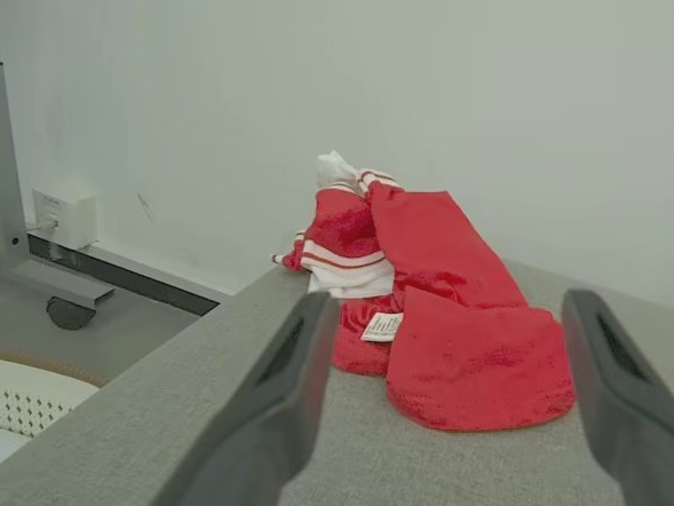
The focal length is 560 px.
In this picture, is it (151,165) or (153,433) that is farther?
(151,165)

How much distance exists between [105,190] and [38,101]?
176mm

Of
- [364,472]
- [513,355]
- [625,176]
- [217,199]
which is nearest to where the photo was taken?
[364,472]

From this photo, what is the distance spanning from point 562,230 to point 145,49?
633mm

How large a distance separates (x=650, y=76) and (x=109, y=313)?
0.883 meters

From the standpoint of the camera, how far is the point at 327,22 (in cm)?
69.9

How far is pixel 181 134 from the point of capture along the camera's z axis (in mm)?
877

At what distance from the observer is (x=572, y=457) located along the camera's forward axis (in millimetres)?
277

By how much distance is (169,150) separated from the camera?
0.900m

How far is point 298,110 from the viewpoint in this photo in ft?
2.527

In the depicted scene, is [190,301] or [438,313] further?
[190,301]

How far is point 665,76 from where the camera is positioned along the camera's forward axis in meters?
0.548

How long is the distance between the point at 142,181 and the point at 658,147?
761mm

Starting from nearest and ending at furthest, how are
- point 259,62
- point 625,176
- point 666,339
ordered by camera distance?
1. point 666,339
2. point 625,176
3. point 259,62

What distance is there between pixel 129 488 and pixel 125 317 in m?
0.763

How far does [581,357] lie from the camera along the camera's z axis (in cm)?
8.4

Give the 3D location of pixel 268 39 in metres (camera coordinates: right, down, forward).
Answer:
(-0.089, -0.279, 0.747)

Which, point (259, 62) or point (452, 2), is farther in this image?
point (259, 62)

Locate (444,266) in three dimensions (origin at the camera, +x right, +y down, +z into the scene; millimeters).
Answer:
(74, 10, 384)

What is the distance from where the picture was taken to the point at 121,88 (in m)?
0.893

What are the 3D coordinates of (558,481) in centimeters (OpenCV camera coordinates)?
(10.7, 11.1, 26.3)

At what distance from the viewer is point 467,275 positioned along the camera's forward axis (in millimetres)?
388
